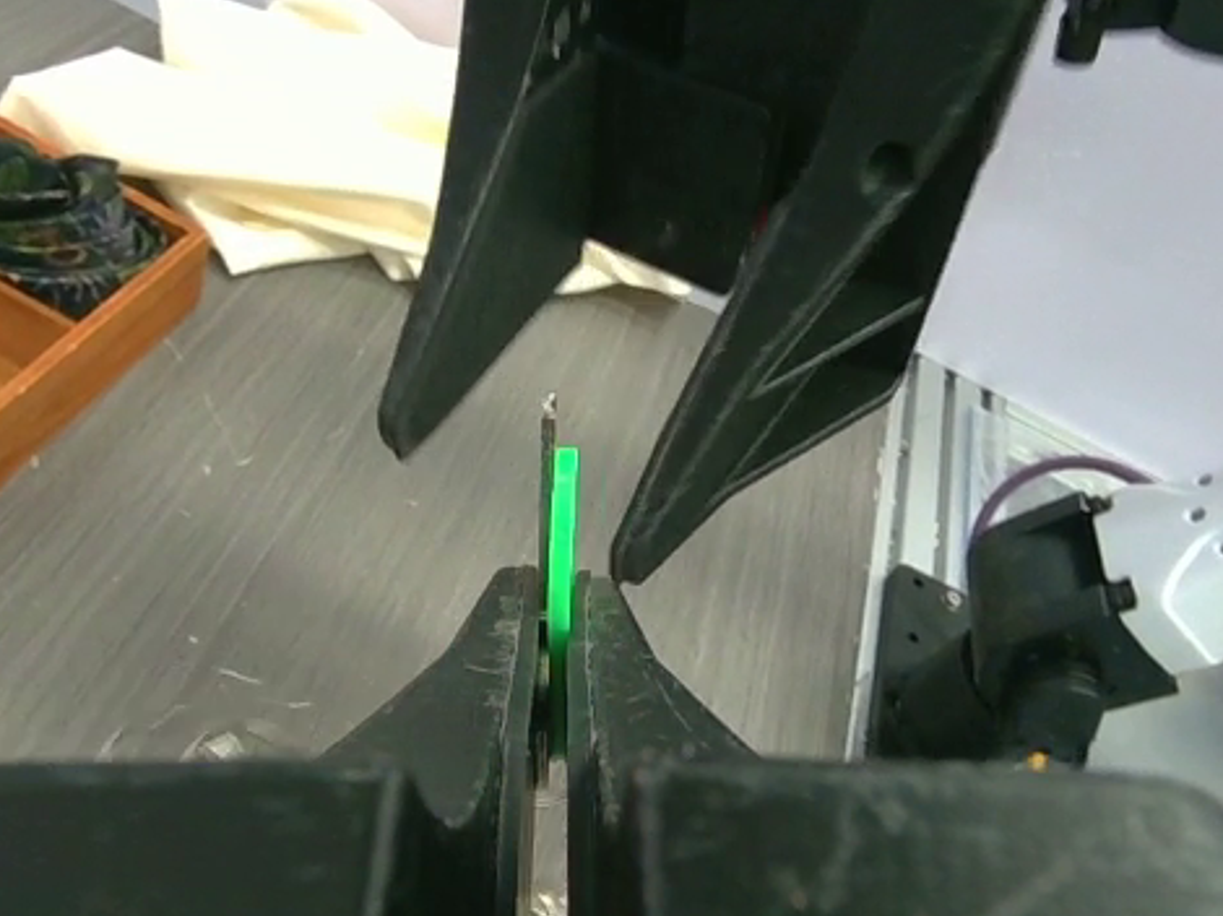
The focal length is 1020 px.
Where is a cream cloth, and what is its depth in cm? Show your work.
Location: (290, 126)
Edge pixels: (221, 250), (229, 3)
Apparent size = sqrt((229 - 221)^2 + (250 - 3)^2) = 247 px
Actual size: about 13.8 cm
Depth = focal length * actual size / apparent size = 1020 * 13.8 / 247 = 57.0 cm
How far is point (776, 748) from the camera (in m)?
0.483
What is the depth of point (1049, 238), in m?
0.650
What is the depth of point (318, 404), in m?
0.513
